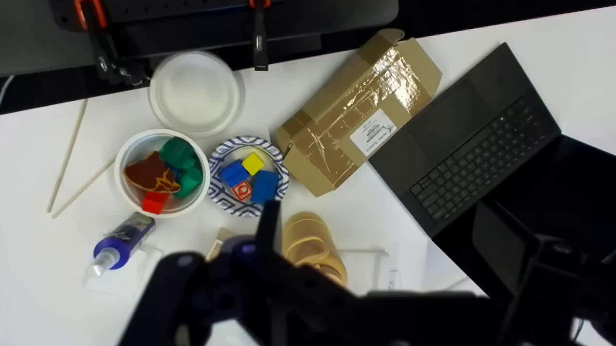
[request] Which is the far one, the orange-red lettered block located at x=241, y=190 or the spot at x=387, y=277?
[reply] the spot at x=387, y=277
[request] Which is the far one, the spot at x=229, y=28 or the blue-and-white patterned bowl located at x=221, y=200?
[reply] the blue-and-white patterned bowl located at x=221, y=200
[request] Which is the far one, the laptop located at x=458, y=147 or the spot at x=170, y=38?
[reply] the laptop located at x=458, y=147
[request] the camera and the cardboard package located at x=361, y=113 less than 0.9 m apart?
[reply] yes
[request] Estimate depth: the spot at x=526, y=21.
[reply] 0.684 m
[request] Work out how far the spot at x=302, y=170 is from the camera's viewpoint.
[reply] 0.648 m
